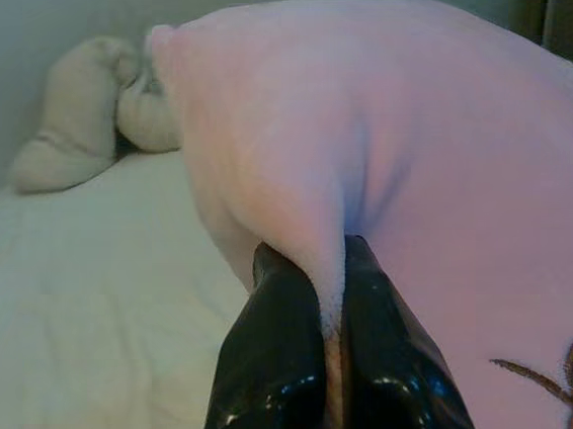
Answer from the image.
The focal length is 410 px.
Say whether the spot at pixel column 24, row 116 is located less than 1.9 m from the camera that shot this. Yes.
Give me the range from the camera to the spot at pixel column 292, row 95. Reply in plain English. About 0.112 m.
How far apart, point to point, are the spot at pixel column 292, row 95 and the spot at pixel column 349, row 66? Reply in plain English. About 0.031 m.
what depth is the spot at pixel column 323, row 297 at
Reply in plain English. Approximately 0.068 m.
Need the closer of the spot at pixel column 349, row 66 and the spot at pixel column 276, row 113 to the camera. Reply in plain English. That would be the spot at pixel column 276, row 113.
What's the camera's distance to the spot at pixel column 406, row 246? Reply in plain English. Estimated at 0.116 m.
The spot at pixel column 111, row 188 — depth? Reply in plain English. 0.870 m, roughly.
